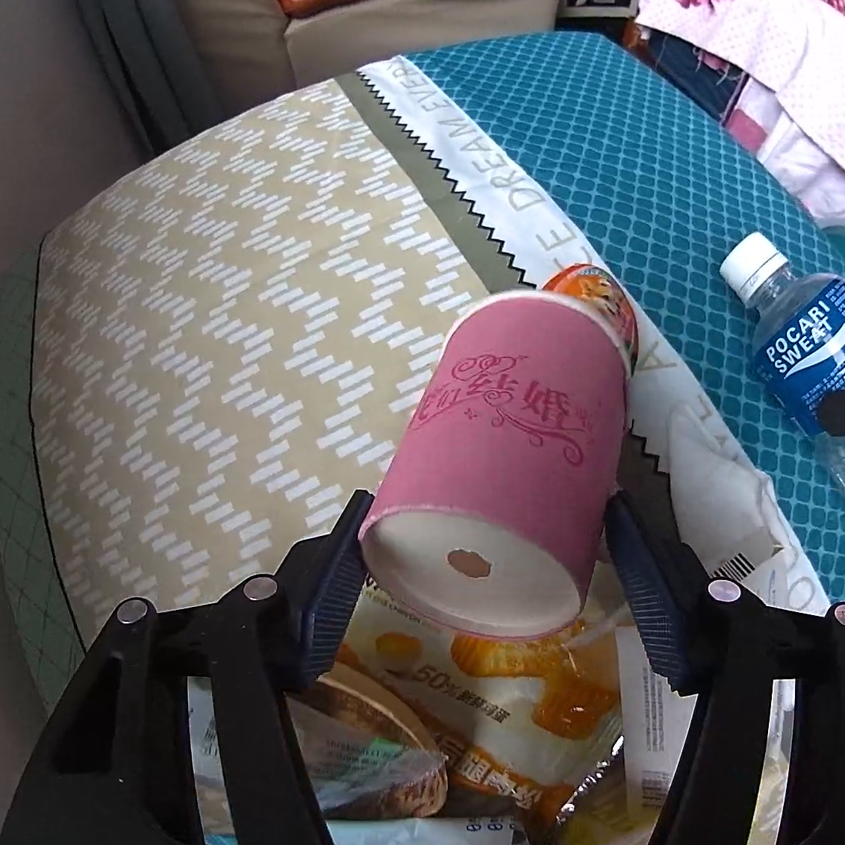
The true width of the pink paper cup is 5.7 centimeters.
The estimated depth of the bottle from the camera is 15.7 centimeters.
